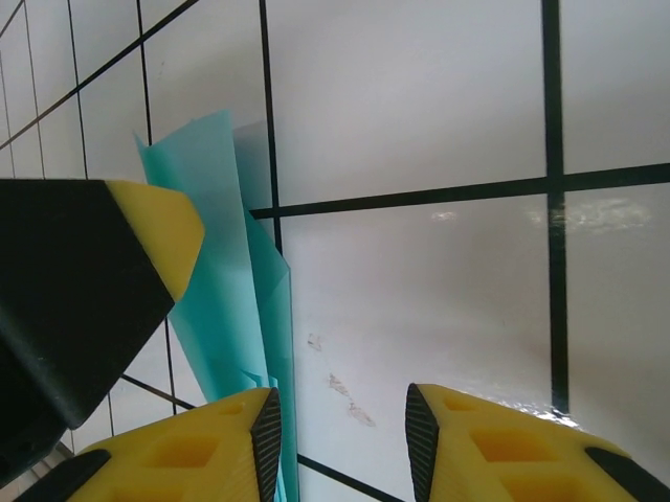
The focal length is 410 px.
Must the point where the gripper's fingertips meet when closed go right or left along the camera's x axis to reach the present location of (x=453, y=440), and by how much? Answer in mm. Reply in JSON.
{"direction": "right", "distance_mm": 17}

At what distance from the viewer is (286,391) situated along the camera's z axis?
0.545 ft

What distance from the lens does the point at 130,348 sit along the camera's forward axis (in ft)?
0.338

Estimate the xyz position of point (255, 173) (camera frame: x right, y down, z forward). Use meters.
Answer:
(-0.032, -0.034, 0.169)

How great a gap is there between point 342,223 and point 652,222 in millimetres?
85

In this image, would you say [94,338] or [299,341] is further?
[299,341]

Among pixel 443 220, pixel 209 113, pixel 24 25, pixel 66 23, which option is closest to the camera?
pixel 443 220

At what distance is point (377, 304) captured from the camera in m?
0.135

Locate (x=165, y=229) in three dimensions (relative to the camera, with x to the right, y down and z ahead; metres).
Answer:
(-0.048, -0.007, 0.117)

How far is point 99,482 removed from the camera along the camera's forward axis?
0.184 ft

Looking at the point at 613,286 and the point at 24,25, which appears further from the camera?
the point at 24,25

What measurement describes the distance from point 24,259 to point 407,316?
99 mm

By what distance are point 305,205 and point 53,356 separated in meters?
0.090

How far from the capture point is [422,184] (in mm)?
121

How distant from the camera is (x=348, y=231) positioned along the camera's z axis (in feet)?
0.461

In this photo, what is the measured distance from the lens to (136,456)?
2.46 inches

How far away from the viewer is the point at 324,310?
15.1 centimetres

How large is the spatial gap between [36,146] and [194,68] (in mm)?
264

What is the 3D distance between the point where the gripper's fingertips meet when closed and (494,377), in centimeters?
4.6

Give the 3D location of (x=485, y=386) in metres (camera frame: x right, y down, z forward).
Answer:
(0.042, 0.036, 0.114)

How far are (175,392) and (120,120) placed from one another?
0.164m

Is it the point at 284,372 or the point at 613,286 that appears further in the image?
the point at 284,372

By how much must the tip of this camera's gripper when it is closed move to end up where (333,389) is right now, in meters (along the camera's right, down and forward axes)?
(-0.003, 0.015, 0.059)

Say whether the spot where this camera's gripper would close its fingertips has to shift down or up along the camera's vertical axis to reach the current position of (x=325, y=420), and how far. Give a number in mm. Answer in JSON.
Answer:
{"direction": "down", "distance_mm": 28}

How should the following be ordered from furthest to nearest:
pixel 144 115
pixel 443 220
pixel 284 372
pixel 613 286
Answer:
pixel 144 115 → pixel 284 372 → pixel 443 220 → pixel 613 286

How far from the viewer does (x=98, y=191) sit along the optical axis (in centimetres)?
10.0
